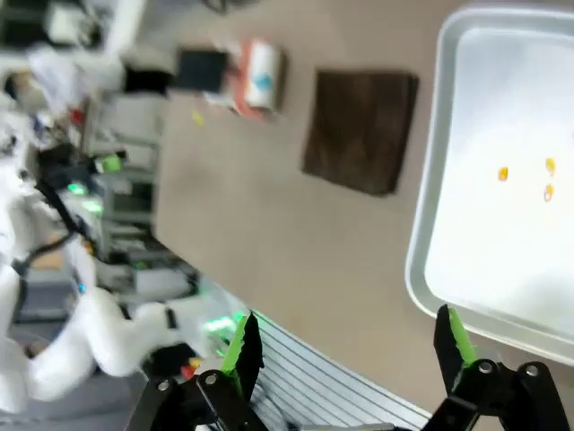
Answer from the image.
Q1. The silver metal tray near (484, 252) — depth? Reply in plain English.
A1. Maybe 0.31 m.

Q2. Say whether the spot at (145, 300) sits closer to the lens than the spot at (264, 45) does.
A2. No

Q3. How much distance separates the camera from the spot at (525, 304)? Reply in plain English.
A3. Estimated at 0.27 m.

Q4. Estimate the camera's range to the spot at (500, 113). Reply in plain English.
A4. I'd estimate 0.29 m.

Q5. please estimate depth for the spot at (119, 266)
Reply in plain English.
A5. 2.07 m or so.

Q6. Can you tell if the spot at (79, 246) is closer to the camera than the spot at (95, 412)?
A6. Yes

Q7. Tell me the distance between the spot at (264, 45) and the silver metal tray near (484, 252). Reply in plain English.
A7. ~0.44 m

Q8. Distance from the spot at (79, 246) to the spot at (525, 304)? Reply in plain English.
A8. Looks like 2.59 m.

